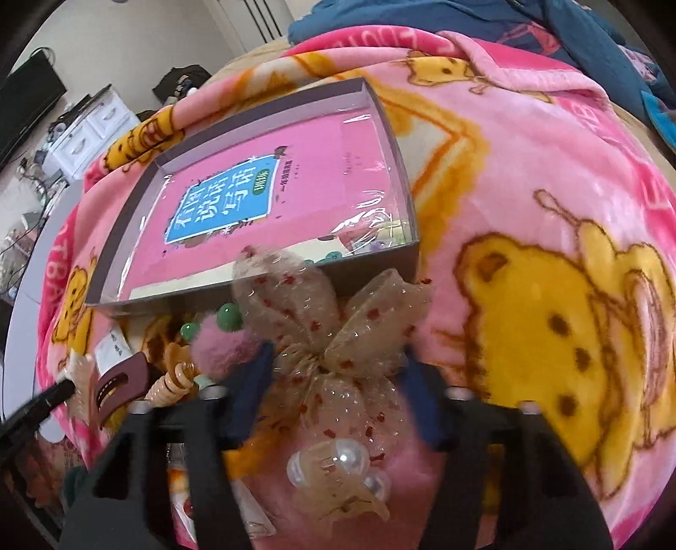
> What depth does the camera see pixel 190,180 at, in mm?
268 mm
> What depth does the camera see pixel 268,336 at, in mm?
109 mm
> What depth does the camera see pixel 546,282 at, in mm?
111 mm
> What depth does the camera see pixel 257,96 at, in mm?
324 mm
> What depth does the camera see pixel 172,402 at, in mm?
123 mm
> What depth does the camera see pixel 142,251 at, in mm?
229 mm
